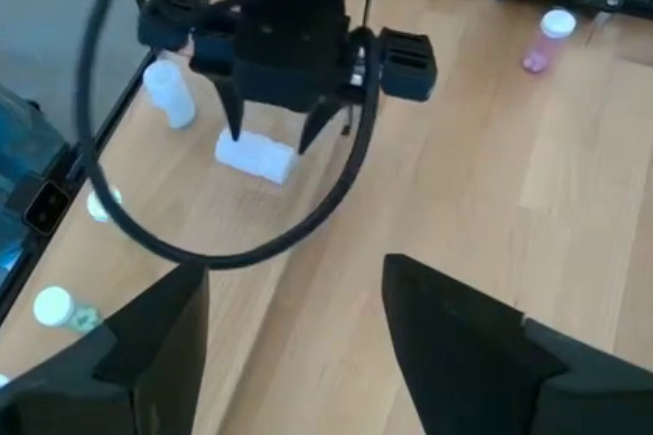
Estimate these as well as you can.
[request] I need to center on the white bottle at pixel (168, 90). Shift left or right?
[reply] left
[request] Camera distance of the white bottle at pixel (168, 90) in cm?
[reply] 42.1
